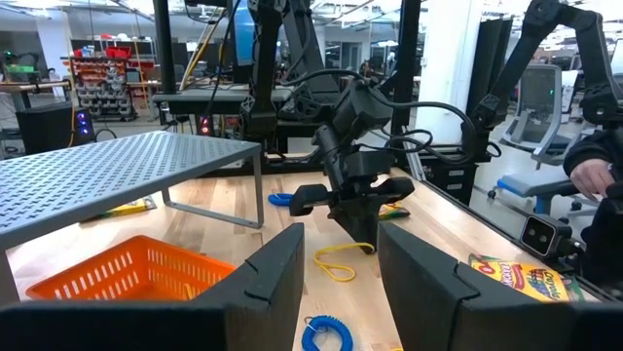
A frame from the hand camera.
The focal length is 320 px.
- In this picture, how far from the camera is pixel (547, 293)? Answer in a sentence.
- Seen from the camera, pixel (547, 293) lies at a depth of 34.2 centimeters.
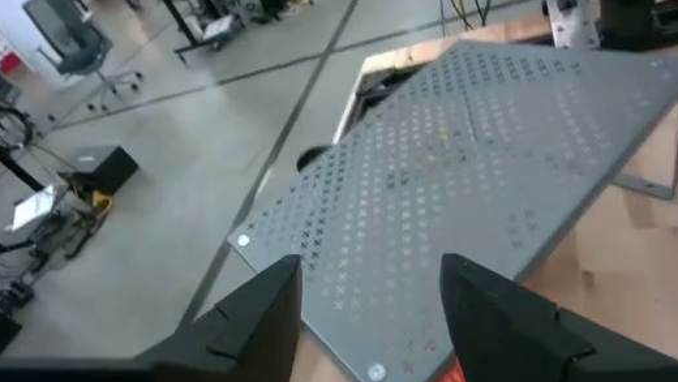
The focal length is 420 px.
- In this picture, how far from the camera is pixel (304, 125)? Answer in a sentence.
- Seen from the camera, pixel (304, 125) lies at a depth of 257.8 centimeters.
